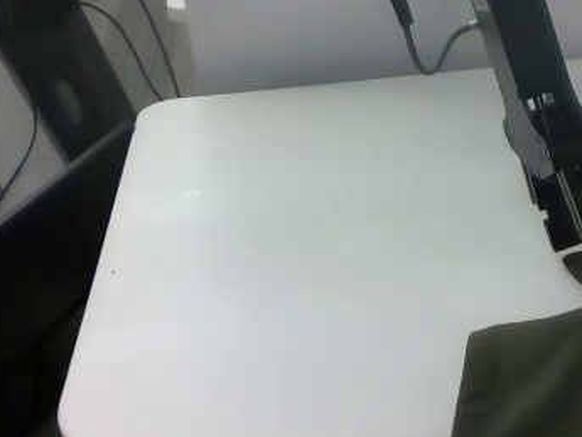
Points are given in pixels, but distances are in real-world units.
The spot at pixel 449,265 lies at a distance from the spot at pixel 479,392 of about 11.4 centimeters.
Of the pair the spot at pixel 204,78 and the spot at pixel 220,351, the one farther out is the spot at pixel 204,78.
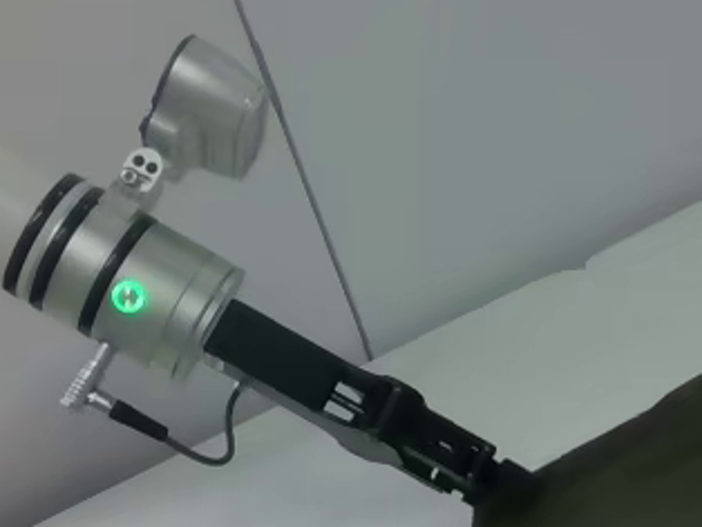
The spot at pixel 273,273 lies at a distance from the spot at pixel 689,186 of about 33.2 centimeters.
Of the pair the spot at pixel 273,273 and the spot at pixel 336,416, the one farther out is the spot at pixel 273,273.
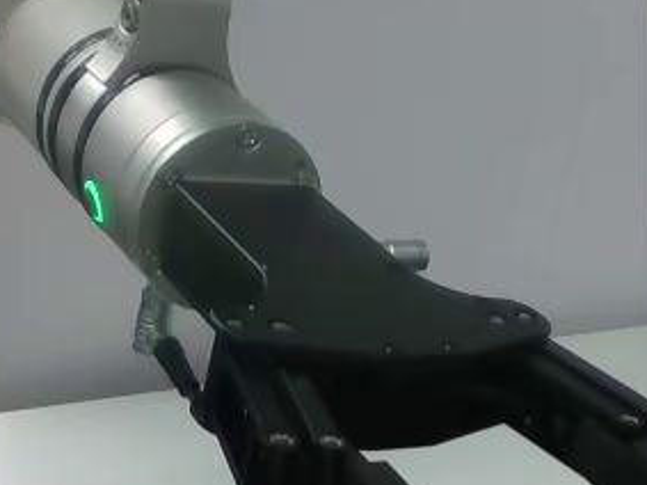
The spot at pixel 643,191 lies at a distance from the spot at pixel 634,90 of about 5.8 centimeters.
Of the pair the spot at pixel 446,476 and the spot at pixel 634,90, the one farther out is the spot at pixel 634,90.
